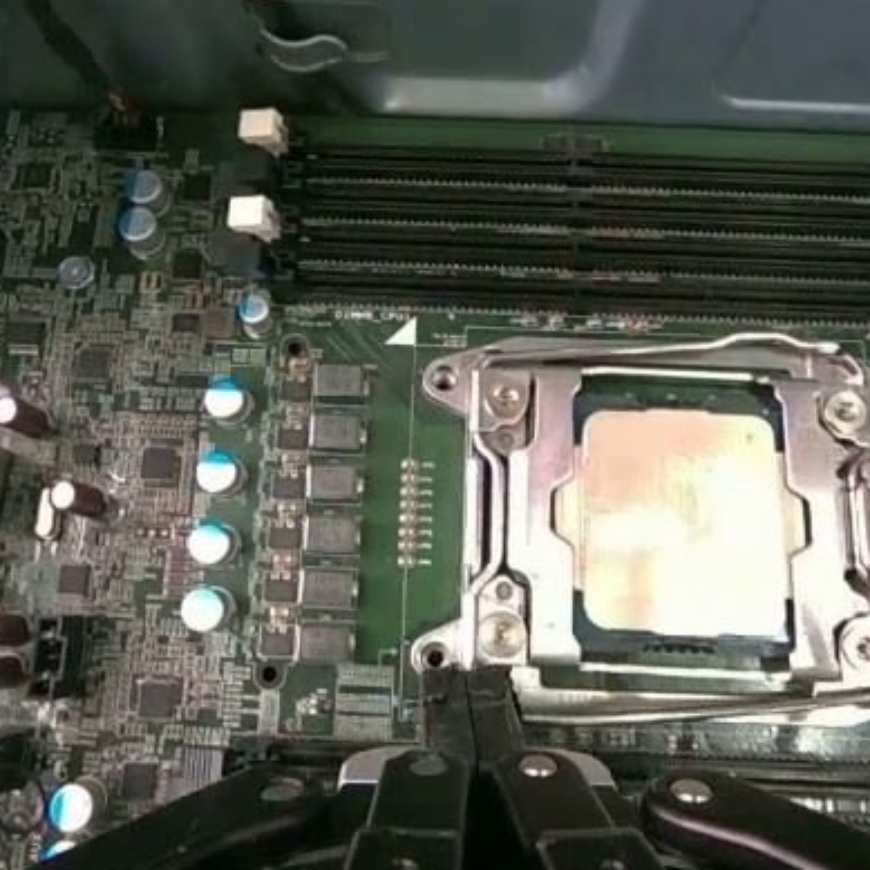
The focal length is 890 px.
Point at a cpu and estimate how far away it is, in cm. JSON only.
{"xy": [683, 524], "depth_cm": 17.2}
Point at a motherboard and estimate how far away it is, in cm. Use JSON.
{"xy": [370, 484], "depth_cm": 18.2}
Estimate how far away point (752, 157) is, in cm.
20.1
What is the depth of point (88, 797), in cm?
15.9
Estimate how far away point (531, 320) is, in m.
0.192
